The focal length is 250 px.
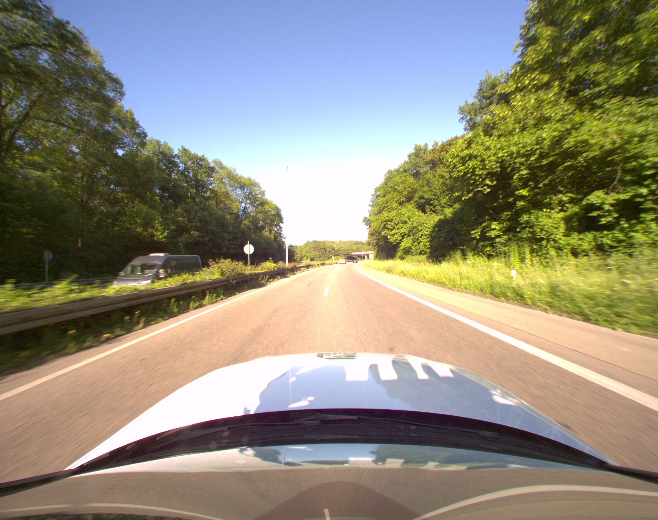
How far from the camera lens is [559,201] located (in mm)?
12307

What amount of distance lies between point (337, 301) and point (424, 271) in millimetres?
11207

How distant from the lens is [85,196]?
3551 cm

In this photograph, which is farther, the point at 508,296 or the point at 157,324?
the point at 508,296

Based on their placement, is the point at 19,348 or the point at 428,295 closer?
the point at 19,348

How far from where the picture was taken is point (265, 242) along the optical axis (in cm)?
6805

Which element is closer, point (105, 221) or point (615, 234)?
point (615, 234)

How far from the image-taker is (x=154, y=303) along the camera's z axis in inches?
278

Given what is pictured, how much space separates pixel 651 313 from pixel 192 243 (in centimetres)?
4335

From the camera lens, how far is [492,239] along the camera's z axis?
17.1 m

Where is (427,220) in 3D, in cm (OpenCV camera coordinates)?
(1055, -427, 2758)

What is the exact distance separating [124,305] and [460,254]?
63.5 ft

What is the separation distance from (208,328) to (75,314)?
232cm

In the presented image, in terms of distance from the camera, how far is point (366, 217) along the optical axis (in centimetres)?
5768

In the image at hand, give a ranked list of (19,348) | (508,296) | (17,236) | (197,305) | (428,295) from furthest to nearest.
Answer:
(17,236), (428,295), (508,296), (197,305), (19,348)

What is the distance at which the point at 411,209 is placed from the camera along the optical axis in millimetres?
36626

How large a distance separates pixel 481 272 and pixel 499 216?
4.90 metres

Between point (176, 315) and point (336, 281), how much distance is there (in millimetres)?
12157

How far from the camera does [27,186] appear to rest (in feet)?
55.0

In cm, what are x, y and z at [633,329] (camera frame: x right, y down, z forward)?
(629, 147, 516)

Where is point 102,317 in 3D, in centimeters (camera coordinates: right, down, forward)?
(-517, 130, 552)

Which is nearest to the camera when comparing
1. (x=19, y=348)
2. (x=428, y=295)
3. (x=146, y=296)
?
(x=19, y=348)

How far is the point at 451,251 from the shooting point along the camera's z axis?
72.9ft
